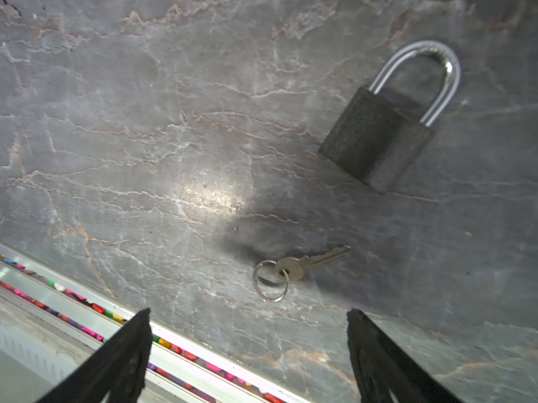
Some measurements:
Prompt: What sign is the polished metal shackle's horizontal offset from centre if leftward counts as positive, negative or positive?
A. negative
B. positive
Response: A.

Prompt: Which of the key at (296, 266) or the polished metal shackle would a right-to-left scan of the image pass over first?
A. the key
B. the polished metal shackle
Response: B.

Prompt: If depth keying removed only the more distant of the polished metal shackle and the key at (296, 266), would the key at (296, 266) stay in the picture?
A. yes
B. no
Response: B.

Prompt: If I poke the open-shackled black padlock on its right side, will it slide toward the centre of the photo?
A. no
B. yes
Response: B.

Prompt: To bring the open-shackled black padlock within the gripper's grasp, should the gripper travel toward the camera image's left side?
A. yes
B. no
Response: B.

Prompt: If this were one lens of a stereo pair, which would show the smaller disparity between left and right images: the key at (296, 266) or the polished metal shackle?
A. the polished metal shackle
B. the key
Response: B.

